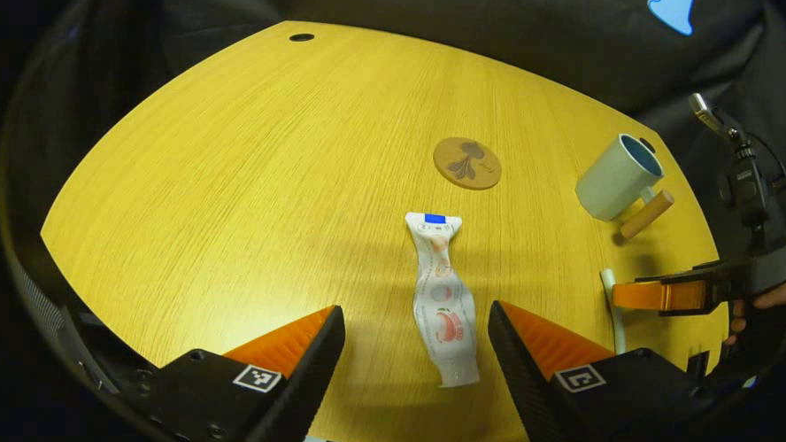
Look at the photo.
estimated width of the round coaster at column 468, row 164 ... 7.7 cm
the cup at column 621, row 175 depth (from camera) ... 24.4 cm
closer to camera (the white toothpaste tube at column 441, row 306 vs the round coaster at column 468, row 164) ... the white toothpaste tube
